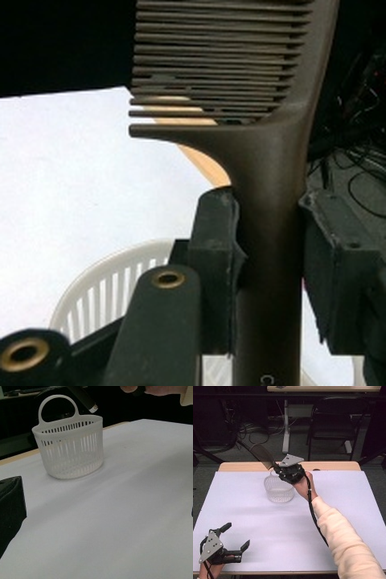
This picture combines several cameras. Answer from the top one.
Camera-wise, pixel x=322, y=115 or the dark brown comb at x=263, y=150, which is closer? dark brown comb at x=263, y=150
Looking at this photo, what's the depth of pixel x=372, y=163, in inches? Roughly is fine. 67
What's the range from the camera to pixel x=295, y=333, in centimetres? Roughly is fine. 8
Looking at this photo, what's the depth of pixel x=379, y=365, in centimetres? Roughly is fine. 6
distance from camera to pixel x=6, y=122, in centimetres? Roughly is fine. 39
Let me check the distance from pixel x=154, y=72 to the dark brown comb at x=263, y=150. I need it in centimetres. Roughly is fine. 3
